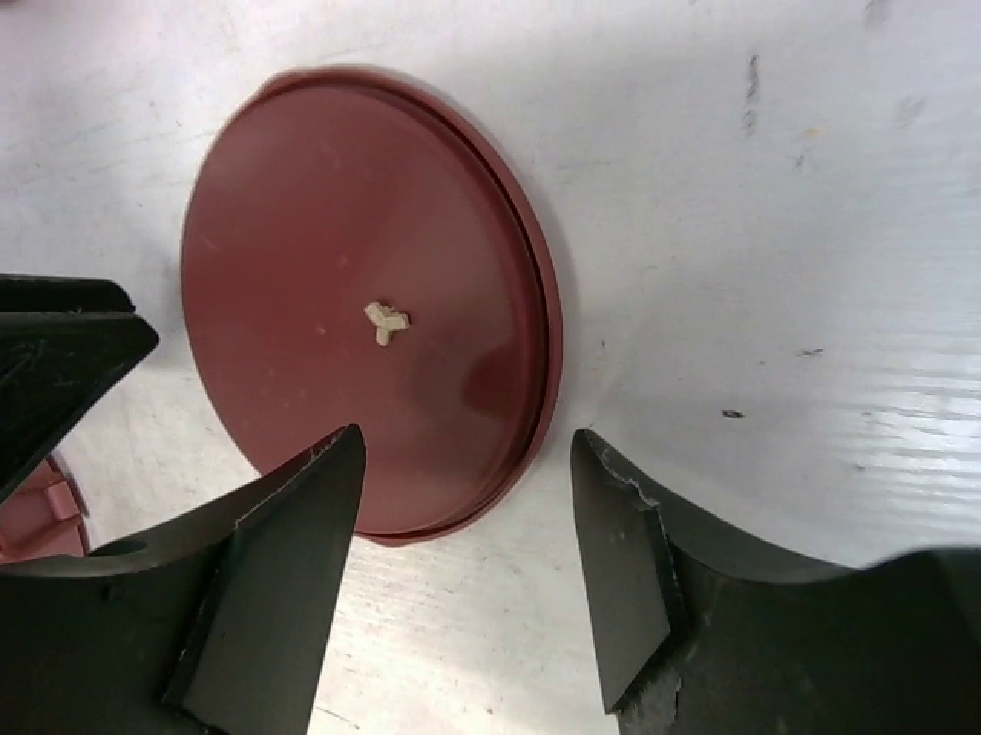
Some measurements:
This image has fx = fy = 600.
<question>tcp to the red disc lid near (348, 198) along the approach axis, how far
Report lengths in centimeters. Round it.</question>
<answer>6 centimeters</answer>
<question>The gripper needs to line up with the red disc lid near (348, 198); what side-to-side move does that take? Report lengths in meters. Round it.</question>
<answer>Left 0.03 meters</answer>
